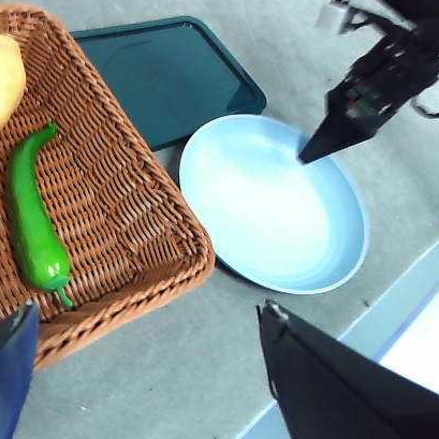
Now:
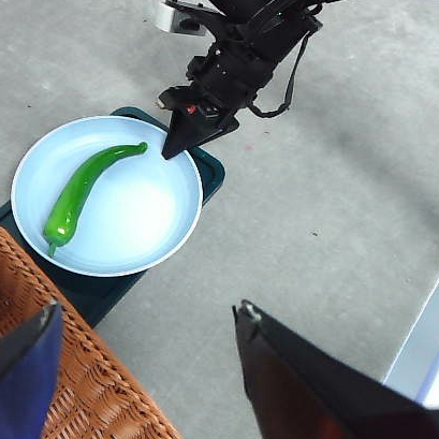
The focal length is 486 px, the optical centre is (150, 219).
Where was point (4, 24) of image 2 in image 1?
out of view
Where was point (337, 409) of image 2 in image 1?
on the gripper
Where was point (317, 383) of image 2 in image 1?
on the gripper
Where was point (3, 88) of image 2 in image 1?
out of view
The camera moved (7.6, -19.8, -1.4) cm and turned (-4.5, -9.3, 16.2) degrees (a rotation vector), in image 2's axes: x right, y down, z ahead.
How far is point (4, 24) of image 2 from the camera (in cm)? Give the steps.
Match in image 1: out of view, so can't triangulate
Depth by eye: about 67.2 cm
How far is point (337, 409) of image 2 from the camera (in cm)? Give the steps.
Match in image 1: it moves with the camera, so can't triangulate
Depth by eye: about 7.8 cm
